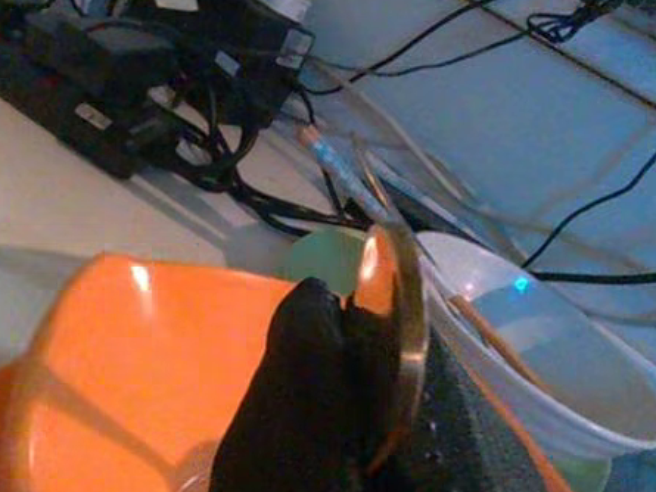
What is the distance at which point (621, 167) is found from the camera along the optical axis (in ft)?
1.522

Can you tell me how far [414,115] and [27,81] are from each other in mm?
328

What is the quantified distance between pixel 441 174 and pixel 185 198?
0.813ft

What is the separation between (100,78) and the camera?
0.342 m

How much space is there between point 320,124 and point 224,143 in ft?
0.547

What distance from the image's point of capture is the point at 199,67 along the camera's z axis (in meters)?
0.500

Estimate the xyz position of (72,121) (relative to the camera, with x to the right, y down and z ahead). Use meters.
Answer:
(-0.159, -0.077, 0.363)

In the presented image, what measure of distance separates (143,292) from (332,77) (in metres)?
0.461

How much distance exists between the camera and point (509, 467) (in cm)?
6.2

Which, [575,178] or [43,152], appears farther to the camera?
[575,178]

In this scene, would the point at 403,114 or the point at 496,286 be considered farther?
the point at 403,114

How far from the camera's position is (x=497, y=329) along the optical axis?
1.251 ft

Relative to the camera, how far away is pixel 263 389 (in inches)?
2.73

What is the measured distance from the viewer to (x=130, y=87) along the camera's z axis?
367 millimetres

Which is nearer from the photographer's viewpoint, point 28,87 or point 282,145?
point 28,87

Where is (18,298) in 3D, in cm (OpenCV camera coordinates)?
(-12.9, 2.2, 23.9)

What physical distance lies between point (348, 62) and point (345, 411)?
1.832 ft

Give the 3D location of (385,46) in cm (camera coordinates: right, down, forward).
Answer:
(5.2, -18.6, 56.6)

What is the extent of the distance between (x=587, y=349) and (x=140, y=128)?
30.8 cm

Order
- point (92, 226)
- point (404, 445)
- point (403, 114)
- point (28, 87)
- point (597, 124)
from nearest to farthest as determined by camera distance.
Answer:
1. point (404, 445)
2. point (92, 226)
3. point (28, 87)
4. point (597, 124)
5. point (403, 114)

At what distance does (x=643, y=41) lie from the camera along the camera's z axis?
45.0 centimetres

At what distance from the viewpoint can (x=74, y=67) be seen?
34.5 cm

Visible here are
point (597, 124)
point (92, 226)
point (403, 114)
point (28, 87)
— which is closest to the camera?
point (92, 226)
